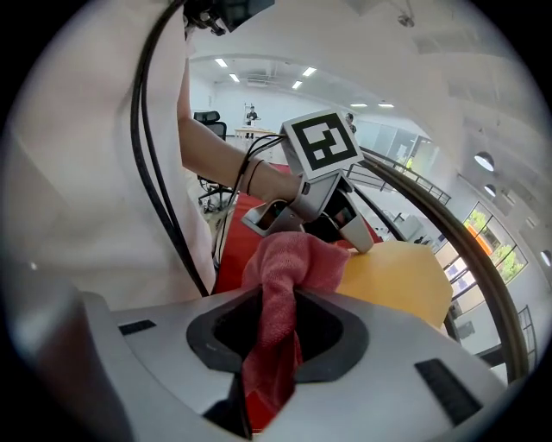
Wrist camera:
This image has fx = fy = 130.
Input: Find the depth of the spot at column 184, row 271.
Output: 146mm
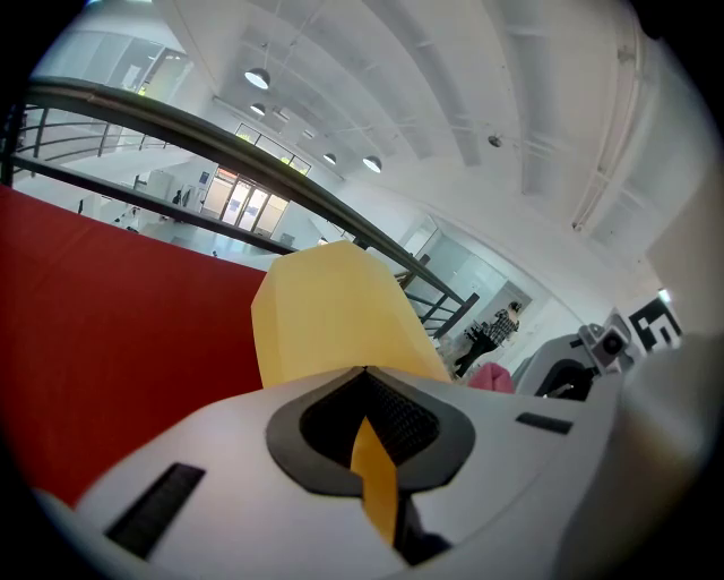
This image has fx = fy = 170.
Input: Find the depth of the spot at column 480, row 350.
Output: 2521mm
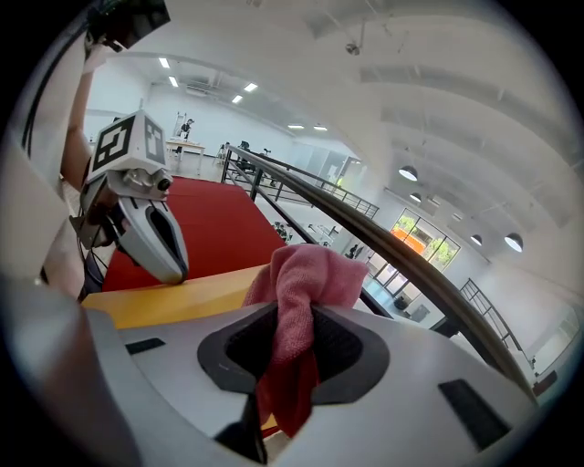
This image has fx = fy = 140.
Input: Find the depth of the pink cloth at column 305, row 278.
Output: 104mm
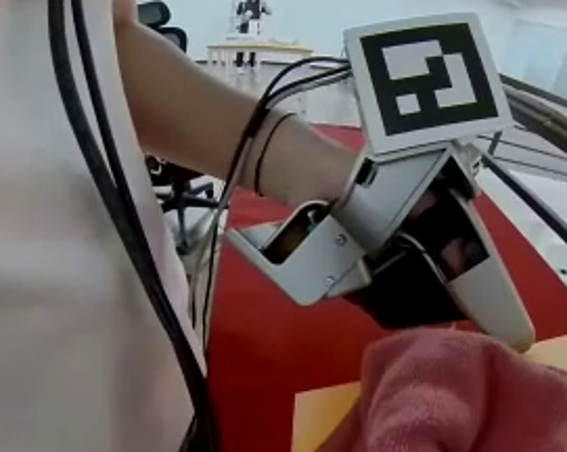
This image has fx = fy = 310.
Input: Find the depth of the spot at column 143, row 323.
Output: 203mm
